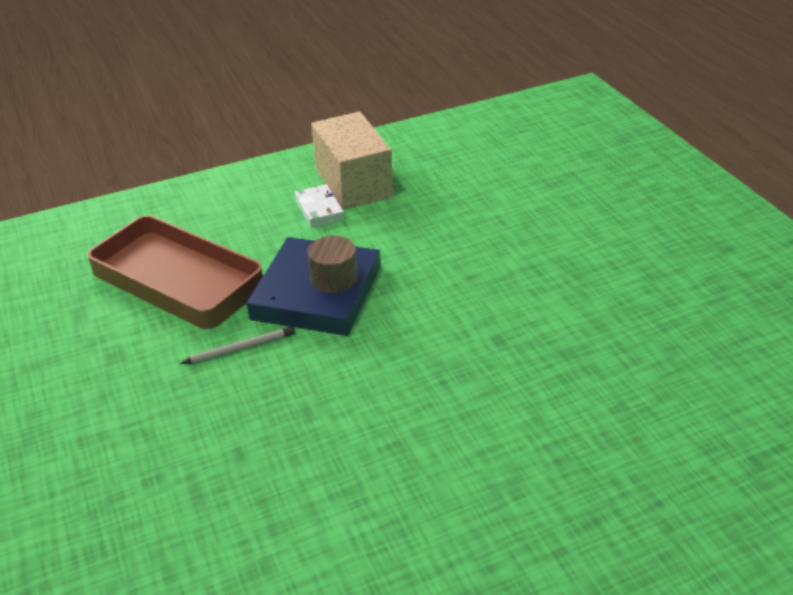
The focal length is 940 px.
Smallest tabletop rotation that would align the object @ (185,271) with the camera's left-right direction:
35 degrees
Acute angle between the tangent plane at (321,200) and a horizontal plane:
0 degrees
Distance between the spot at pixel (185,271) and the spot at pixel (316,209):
173 mm
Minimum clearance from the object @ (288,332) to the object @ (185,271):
38 mm
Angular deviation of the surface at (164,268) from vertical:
90 degrees
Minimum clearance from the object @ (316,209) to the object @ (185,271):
104 mm
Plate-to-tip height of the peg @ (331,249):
38 mm
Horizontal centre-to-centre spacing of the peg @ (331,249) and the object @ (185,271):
181 mm
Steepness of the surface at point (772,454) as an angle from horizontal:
0 degrees
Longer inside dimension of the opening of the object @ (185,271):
180 mm
